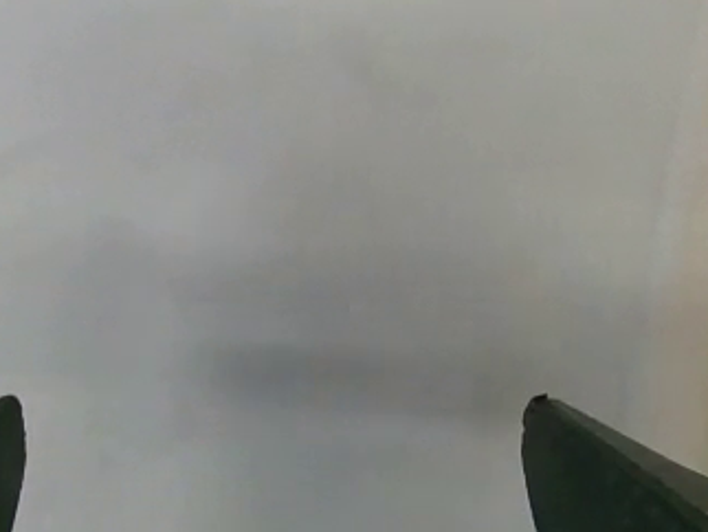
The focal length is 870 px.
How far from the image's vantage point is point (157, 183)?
190 mm

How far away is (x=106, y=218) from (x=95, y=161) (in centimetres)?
1.3

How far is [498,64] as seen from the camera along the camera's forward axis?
0.603 feet

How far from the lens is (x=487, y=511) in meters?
0.20

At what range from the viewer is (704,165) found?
7.27 inches

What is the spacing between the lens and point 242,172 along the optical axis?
0.19 meters

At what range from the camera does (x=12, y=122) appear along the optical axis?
0.623 ft

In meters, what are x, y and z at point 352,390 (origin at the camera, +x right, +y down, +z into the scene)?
(-0.001, 0.028, 0.194)

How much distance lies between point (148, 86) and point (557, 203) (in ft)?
0.30

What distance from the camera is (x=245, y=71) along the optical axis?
186 millimetres

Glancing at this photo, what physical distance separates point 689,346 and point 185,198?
113mm

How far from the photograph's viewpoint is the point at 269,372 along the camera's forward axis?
19.5 cm

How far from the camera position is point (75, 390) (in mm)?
197

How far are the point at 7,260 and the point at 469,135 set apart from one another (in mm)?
107

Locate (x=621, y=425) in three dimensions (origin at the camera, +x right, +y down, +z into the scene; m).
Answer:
(0.058, 0.035, 0.193)

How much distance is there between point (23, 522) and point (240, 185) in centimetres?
9.9

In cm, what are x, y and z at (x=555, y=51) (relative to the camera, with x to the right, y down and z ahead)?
(4.1, -4.4, 18.3)

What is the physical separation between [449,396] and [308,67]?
3.07 inches
